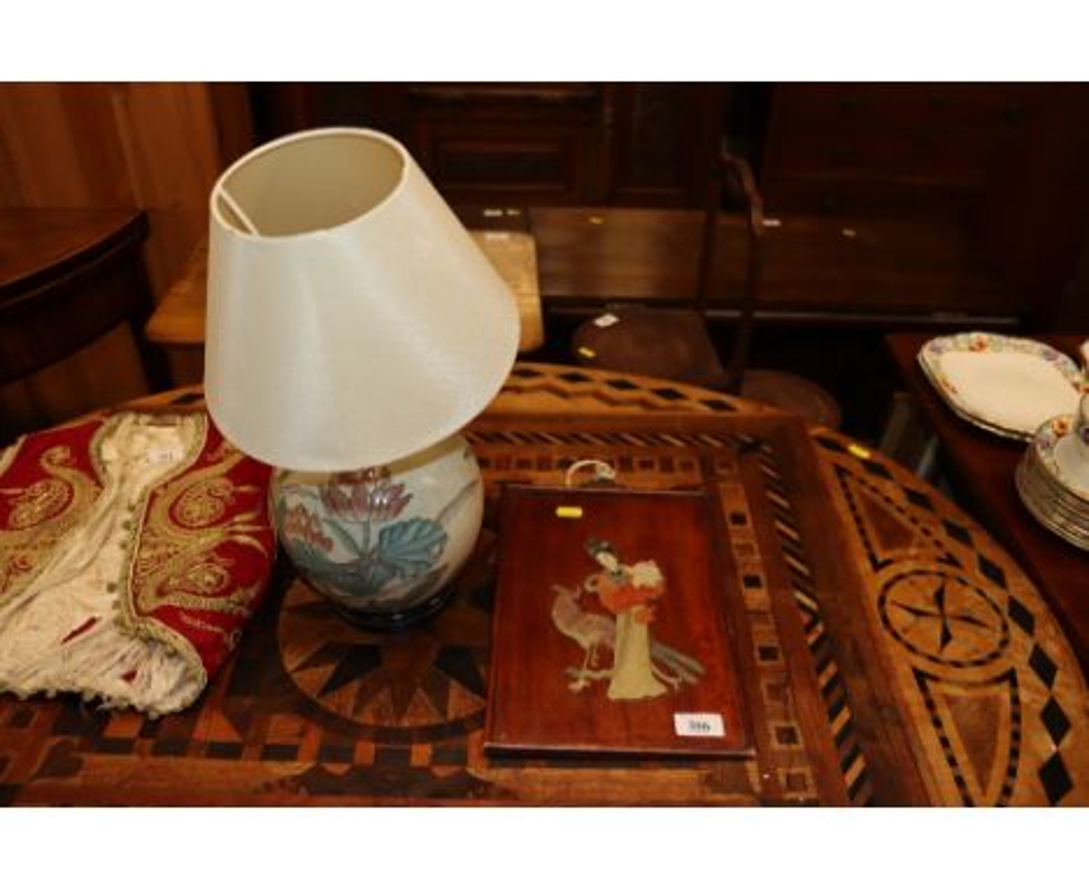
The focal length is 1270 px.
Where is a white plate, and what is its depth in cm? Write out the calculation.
Position in the image: (1001, 380)
Edges: (920, 361), (1076, 399)
Span in pixels = sqrt((1076 - 920)**2 + (399 - 361)**2) = 161 px
Physical span ~ 22.5 cm
Distance = focal length * physical span / span in pixels = 1270 * 22.5 / 161 = 177.5 cm
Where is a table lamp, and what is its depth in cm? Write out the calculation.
Position in the image: (354, 361)
Edges: (312, 133), (401, 622)
Span in pixels = sqrt((401 - 312)**2 + (622 - 133)**2) = 497 px
Physical span ~ 47.0 cm
Distance = focal length * physical span / span in pixels = 1270 * 47.0 / 497 = 120.1 cm
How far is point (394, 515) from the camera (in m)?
1.300
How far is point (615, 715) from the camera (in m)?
1.334
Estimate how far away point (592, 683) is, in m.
1.358
